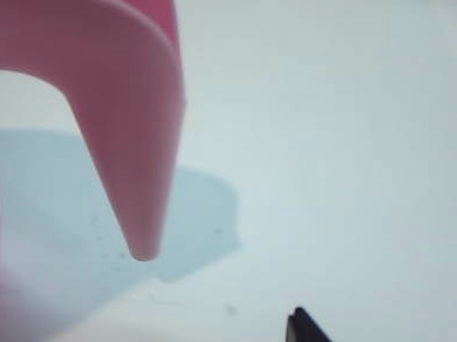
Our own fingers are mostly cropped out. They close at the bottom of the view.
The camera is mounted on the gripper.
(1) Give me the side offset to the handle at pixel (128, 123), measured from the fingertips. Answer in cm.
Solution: left: 1.0cm
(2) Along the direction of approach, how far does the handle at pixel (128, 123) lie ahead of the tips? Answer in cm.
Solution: approx. 6.5cm
